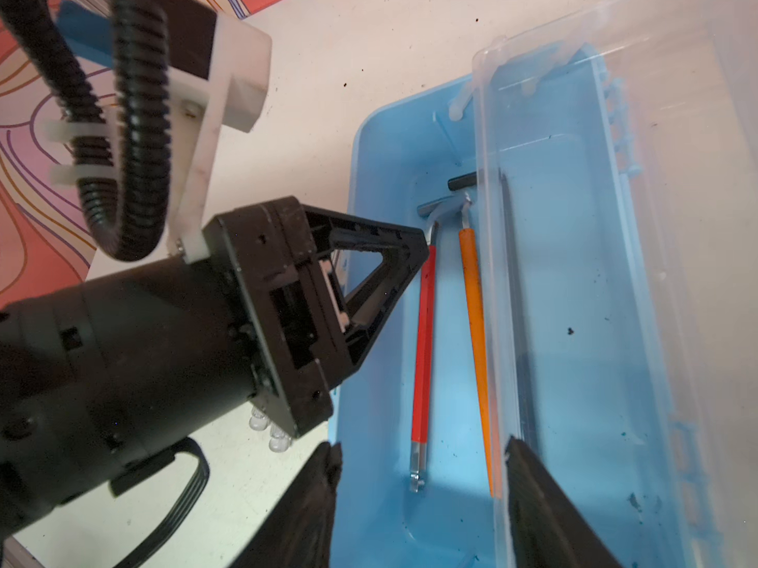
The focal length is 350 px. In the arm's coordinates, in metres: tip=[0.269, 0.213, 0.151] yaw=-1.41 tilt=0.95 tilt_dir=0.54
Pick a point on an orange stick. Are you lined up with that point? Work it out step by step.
Orange stick: at (467, 235)
Spot straight below the gripper: (515, 433)
Error right in the image ~ -0.018 m
Error up in the image ~ 0.121 m
Image right, in the arm's axes = (cos(yaw), sin(yaw)) = (cos(-1.41), sin(-1.41)) = (0.160, -0.987)
Image up, in the arm's axes = (-sin(yaw), cos(yaw)) = (0.987, 0.160)
Move = error right * image right + error up * image up = -0.018 * (0.160, -0.987) + 0.121 * (0.987, 0.160) = (0.117, 0.037) m
Target = tip + move = (0.269, 0.213) + (0.117, 0.037) = (0.386, 0.250) m
Length of the move = sqrt(0.117**2 + 0.037**2) = 0.123 m
Lined up (within 0.02 m)? 0.123 >= 0.02, so no
